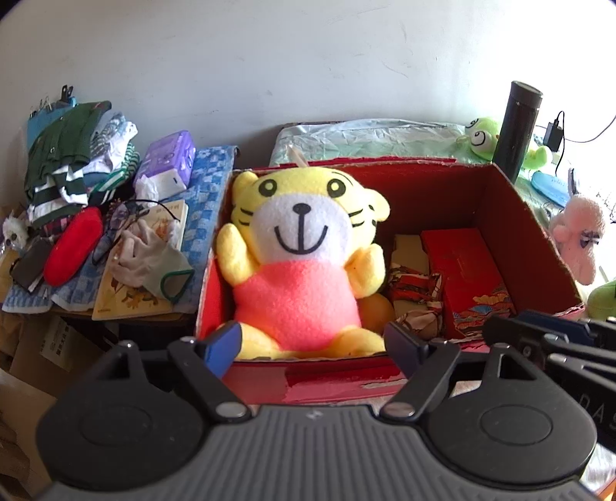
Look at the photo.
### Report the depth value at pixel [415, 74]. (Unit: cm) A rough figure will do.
53 cm

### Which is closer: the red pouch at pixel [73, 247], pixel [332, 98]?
the red pouch at pixel [73, 247]

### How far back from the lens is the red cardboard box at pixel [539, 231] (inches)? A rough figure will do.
8 in

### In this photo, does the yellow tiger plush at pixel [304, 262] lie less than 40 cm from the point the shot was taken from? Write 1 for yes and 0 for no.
1

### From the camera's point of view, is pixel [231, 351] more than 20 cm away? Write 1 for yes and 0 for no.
0

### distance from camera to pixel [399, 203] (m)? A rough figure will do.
0.30 m

